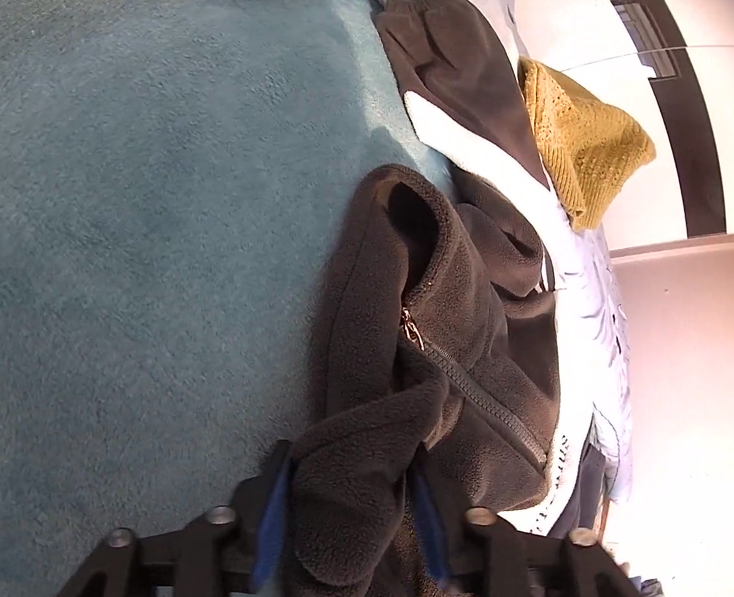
Operator: how far away is the dark grey fleece zip jacket at 457,344 from the camera in this shot
Options: 8.6 cm | 15.7 cm
Robot: 15.7 cm
Operator: depth from camera for the surface at 291,448
Options: 10.2 cm | 17.0 cm
Robot: 10.2 cm
Operator: Which one is closer to the lens, the surface at 615,391 or the teal flowered blanket at 86,241, in this image?
Options: the teal flowered blanket at 86,241 | the surface at 615,391
Robot: the teal flowered blanket at 86,241
Operator: Could you estimate how far the surface at 328,461 is from the camera?
Options: 2.6 cm | 9.7 cm | 5.0 cm
Robot: 9.7 cm
